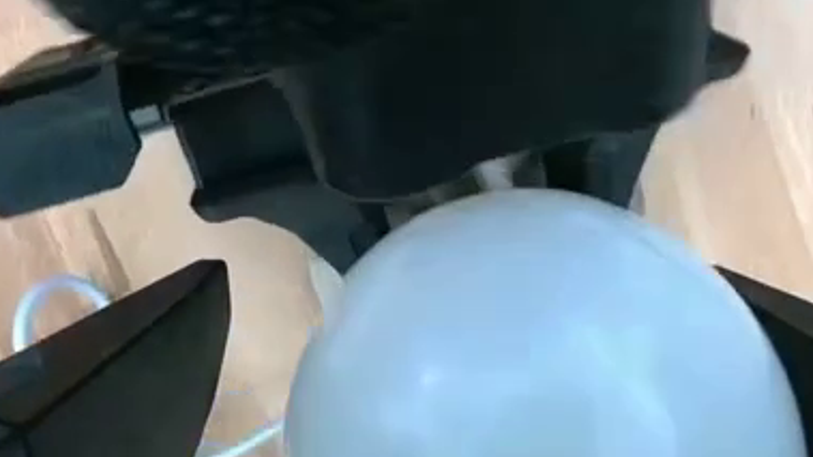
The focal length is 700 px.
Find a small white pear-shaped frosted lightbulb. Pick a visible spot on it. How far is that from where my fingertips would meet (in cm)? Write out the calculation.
Where the fingertips would meet: at (465, 286), depth ≈ 10.9 cm
Small white pear-shaped frosted lightbulb: at (543, 406), depth ≈ 7.3 cm
Forward = object depth − fingertip depth = 7.3 − 10.9 = -3.6 cm
Right of the fingertips ≈ 0.5 cm
Down from the fingertips ≈ 0.7 cm
Total distance = √(forward² + right² + down²) = √((-3.6)² + 0.5² + 0.7²) = 3.7 cm
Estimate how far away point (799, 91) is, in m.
0.21
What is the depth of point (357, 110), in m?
0.07
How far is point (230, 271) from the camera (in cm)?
21.7
